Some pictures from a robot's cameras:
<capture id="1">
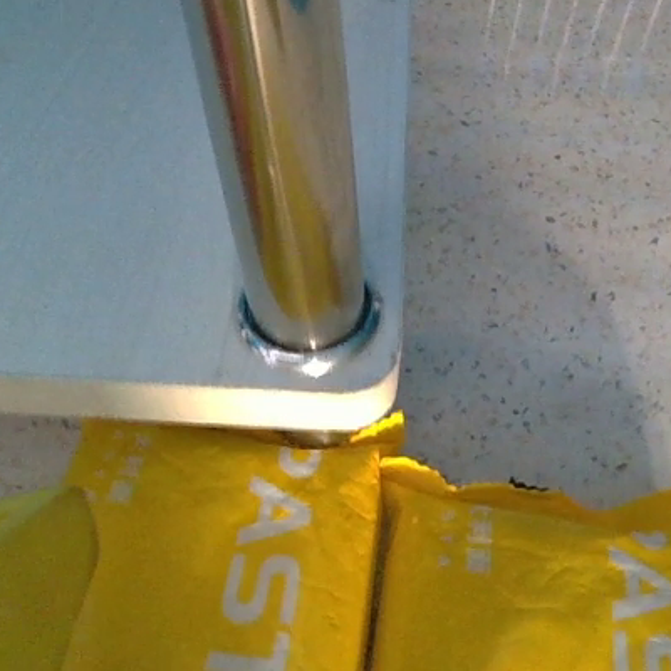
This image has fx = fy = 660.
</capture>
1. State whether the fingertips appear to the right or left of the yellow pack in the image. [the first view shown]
Left
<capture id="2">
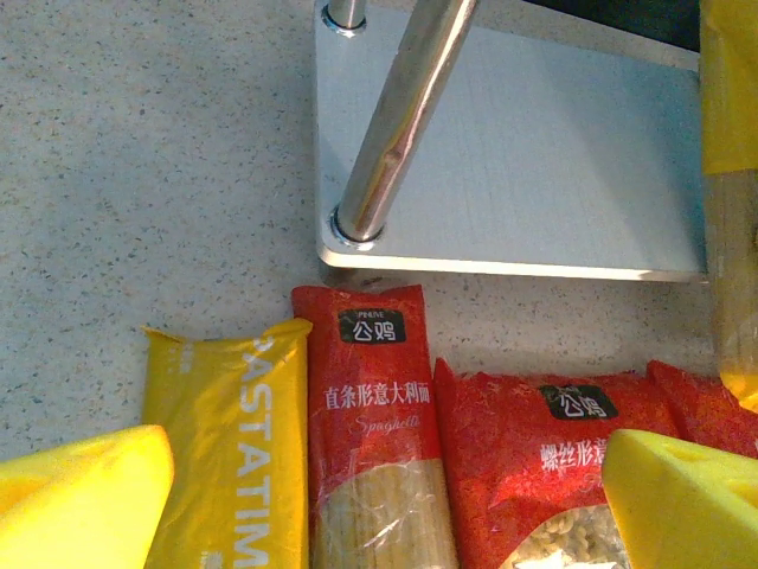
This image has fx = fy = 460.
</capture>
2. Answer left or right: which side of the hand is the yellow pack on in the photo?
Left
